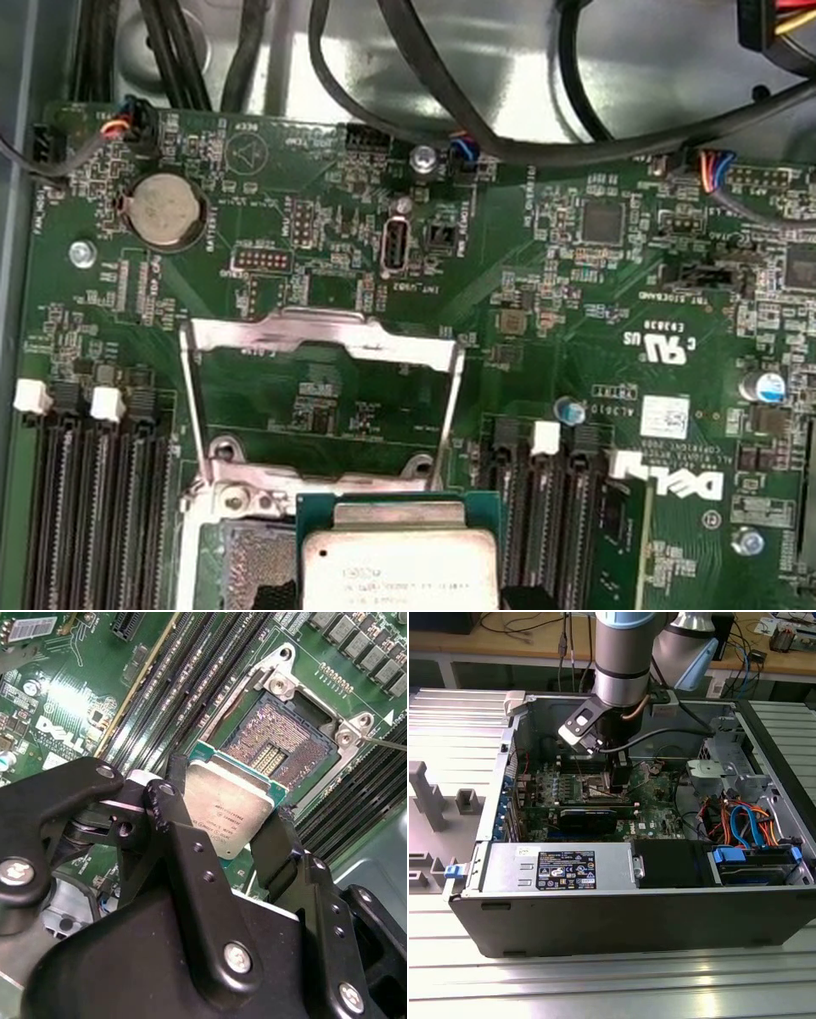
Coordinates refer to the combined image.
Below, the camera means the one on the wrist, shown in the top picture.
The distance of the cpu cover @ (319,329) from the point at (767,26) is about 133mm.
The motherboard @ (637,263) and the point at (253,332) sit about 110mm from each other.
The cpu cover @ (319,329) appears at a camera distance of 193mm.
